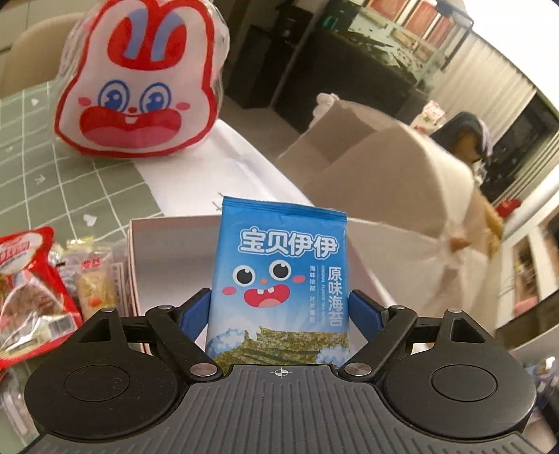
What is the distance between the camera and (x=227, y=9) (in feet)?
6.452

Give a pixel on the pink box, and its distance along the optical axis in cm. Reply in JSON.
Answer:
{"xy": [168, 244], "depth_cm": 21.0}

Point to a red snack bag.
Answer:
(28, 290)

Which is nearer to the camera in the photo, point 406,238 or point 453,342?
point 453,342

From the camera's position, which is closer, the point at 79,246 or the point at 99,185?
the point at 79,246

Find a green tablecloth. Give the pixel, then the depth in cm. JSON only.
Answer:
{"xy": [70, 182], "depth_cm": 22.4}

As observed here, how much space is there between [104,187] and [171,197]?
82 mm

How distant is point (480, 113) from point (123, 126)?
15.288 ft

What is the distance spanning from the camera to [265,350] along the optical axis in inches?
4.81

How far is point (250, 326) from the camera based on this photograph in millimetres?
126

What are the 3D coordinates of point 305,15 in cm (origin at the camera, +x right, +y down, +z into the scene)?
(19.7, -167.0, 151.0)

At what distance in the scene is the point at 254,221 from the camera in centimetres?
15.2

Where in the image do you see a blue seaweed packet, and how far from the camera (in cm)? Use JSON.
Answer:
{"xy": [280, 279], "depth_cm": 13.9}

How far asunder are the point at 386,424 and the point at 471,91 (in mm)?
4723

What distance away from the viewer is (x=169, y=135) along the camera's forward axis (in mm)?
274

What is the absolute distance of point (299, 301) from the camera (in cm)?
13.5

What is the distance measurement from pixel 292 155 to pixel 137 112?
1.203 ft

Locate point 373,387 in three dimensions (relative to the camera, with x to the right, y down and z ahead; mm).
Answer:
(23, 38, 53)

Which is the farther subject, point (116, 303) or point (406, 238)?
point (406, 238)

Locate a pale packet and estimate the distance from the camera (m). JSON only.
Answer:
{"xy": [94, 283], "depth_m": 0.157}

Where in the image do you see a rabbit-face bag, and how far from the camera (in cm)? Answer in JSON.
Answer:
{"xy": [136, 84], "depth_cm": 20.6}

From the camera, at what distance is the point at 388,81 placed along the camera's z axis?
1427 millimetres

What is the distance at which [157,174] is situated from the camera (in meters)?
0.282
